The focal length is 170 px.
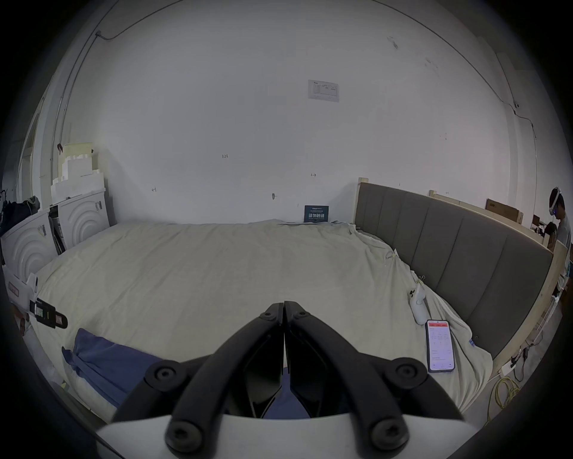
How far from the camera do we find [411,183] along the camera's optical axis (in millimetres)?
1155

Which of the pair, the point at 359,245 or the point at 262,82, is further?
the point at 262,82

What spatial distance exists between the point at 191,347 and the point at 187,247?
54.1cm

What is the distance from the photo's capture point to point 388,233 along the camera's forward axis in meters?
0.713

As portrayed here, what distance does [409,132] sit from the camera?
100.5cm

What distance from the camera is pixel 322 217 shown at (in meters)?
1.215

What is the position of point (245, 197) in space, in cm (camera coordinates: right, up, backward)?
(-28.5, 22.6, -114.0)

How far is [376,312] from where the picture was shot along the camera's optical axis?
15.25 inches

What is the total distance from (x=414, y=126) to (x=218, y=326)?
1.773 metres

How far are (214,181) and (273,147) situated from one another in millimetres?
472

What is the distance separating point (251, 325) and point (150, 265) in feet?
2.350

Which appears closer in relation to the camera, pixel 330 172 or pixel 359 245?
pixel 359 245

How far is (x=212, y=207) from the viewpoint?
1.145 meters

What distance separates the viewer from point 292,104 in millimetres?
942

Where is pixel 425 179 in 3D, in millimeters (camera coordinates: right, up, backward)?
(1244, 456, -1143)

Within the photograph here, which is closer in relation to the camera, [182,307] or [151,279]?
[182,307]

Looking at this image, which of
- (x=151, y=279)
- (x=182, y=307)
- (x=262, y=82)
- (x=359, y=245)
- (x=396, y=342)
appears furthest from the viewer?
(x=262, y=82)

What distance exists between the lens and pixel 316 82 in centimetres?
88.4

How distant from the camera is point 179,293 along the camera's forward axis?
17.06 inches

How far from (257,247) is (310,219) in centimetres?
58.1

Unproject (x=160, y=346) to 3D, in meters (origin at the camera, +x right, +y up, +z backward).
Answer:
(-0.291, -0.268, -0.257)

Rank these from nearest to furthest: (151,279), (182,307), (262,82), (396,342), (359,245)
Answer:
(396,342) → (182,307) → (151,279) → (359,245) → (262,82)

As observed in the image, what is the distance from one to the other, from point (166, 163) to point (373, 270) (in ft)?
4.798
